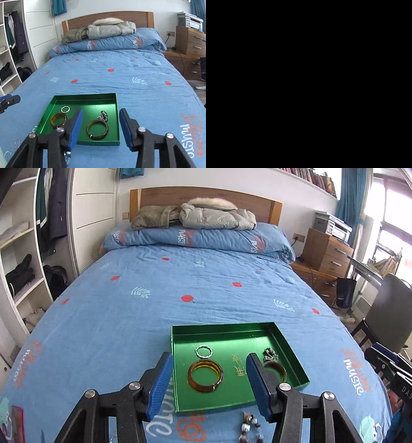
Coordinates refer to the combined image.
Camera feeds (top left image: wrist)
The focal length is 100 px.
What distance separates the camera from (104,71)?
0.68m

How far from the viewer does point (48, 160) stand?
4.1 centimetres

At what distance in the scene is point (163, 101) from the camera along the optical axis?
385 millimetres

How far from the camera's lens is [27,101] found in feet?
1.58

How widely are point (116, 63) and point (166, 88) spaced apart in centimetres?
42.6

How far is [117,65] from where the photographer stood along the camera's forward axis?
29.24 inches

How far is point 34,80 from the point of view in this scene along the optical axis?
0.70m

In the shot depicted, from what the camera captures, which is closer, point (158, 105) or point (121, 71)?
point (158, 105)

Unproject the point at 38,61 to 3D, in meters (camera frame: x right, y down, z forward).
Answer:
(-1.028, -0.363, 1.298)

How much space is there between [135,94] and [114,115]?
0.16 meters

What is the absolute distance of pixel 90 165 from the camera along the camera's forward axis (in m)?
0.21

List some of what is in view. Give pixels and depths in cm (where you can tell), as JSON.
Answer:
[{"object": "brown bangle", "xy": [97, 129]}, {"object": "wardrobe", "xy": [0, 39]}, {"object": "amber bangle", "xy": [58, 120]}, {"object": "green tray", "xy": [95, 143], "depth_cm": 25.1}, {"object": "small silver twisted ring", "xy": [65, 109]}]

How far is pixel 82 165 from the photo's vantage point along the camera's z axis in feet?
0.68

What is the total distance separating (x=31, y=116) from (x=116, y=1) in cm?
176.4

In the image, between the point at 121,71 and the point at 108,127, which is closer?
the point at 108,127

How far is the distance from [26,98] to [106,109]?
0.53 meters

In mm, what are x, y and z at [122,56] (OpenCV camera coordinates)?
(182, -252, 892)

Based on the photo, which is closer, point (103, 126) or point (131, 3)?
point (103, 126)
